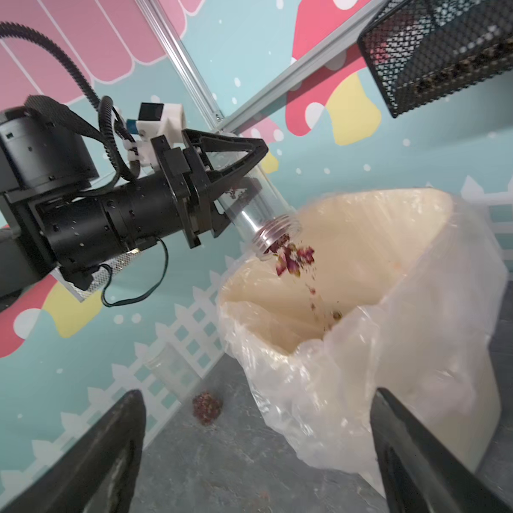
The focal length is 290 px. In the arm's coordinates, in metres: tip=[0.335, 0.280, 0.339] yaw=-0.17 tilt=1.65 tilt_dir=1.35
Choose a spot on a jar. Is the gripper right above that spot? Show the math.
Jar: pixel (255, 208)
Going straight down, the gripper lands: below the picture
Error right in the picture ~ 0.002 m
Error up in the picture ~ 0.214 m
Picture right, in the arm's axes = (cos(yaw), sin(yaw)) = (cos(-0.17), sin(-0.17)) = (0.986, -0.169)
Picture up, in the arm's axes = (-sin(yaw), cos(yaw)) = (0.169, 0.986)
Move = error right * picture right + error up * picture up = 0.002 * (0.986, -0.169) + 0.214 * (0.169, 0.986) = (0.038, 0.211) m
Goal = tip + move = (0.335, 0.280) + (0.038, 0.211) = (0.373, 0.491) m
Distance to move = sqrt(0.038**2 + 0.211**2) = 0.214 m
Lined up (within 0.02 m)? 0.214 >= 0.02, so no
